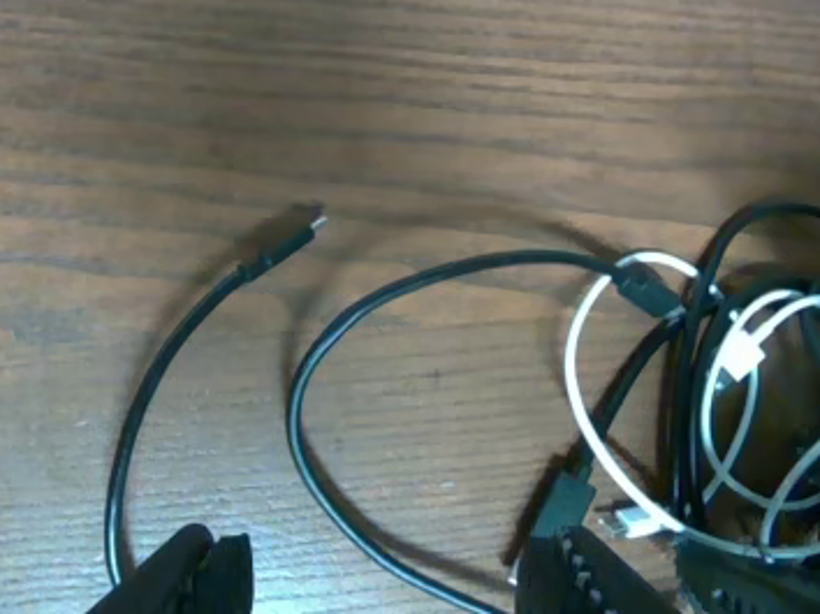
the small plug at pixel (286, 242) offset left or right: 3 centimetres left
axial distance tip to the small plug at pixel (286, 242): 15 centimetres
